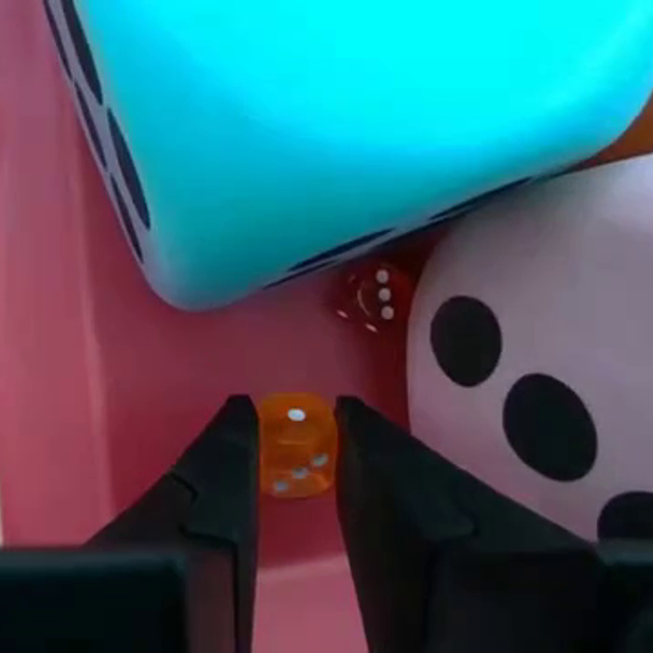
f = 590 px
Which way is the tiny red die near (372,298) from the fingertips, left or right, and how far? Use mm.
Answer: right: 20
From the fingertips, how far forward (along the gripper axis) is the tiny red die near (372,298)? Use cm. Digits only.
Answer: 4.3
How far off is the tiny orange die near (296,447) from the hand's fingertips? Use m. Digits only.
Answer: 0.006
